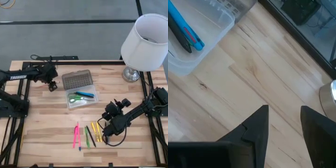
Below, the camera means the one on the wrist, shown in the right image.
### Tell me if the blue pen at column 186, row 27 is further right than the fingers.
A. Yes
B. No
B

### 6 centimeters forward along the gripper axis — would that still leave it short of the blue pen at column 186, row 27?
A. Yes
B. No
A

